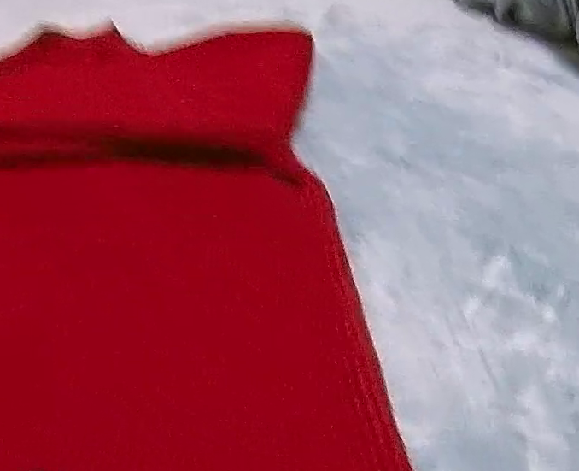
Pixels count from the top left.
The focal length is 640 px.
[request] which one is more distant the surface at column 288, row 295 or the surface at column 462, row 455
[reply] surface at column 288, row 295
[request] Quick one: depth of the surface at column 472, row 156? Use centimeters. Just the number.
[reply] 51.2
[request] In this picture, how far from the camera is the surface at column 453, row 146? Use centimeters. Just the number.
[reply] 52.0
[request] Please tell me the depth of the surface at column 457, row 172 as seen from the camera. Use centimeters. Just the number.
[reply] 48.7
[request] Find the distance between the surface at column 505, row 158 and the camera. Use centimeters. Just the number.
[reply] 51.5
